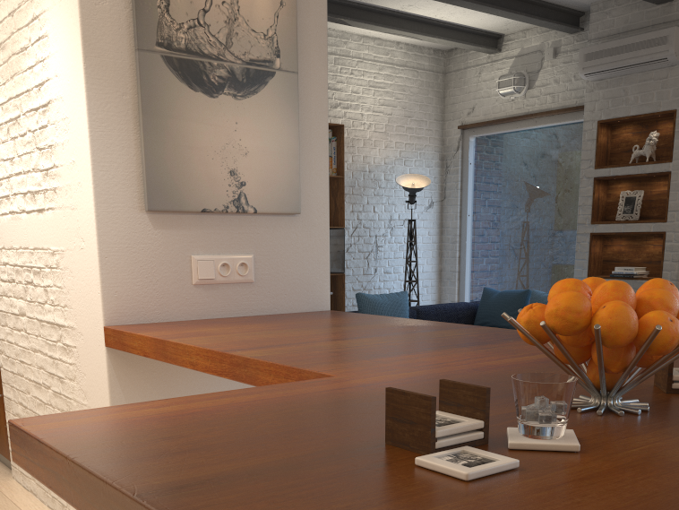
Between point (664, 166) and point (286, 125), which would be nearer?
point (286, 125)

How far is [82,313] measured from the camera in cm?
293

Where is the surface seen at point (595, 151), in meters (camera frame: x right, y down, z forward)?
(2.09, -0.82, 6.73)

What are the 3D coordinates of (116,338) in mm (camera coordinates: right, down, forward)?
(-762, 282, 2681)

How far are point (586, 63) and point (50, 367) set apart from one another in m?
4.96

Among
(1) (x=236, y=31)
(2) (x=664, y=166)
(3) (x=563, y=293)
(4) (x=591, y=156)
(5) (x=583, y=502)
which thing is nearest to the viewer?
(5) (x=583, y=502)

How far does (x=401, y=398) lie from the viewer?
106cm

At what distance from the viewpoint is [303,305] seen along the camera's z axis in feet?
10.8

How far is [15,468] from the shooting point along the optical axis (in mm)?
3903

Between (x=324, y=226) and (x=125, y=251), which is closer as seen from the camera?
(x=125, y=251)

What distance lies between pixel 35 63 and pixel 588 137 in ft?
15.9

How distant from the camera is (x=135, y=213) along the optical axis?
286 centimetres

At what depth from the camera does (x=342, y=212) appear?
23.3ft

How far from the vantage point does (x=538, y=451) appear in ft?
3.42

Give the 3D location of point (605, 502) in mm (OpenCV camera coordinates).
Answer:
(295, 268, 826)

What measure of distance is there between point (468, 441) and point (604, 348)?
12.8 inches

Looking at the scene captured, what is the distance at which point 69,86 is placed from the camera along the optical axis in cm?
288

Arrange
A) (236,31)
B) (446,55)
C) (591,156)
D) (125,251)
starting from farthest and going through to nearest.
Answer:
(446,55) > (591,156) > (236,31) > (125,251)

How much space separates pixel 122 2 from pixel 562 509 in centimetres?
251

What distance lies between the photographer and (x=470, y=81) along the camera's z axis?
26.6ft

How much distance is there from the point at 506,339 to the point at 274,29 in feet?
5.12

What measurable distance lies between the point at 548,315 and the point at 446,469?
15.4 inches

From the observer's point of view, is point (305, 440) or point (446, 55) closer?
point (305, 440)
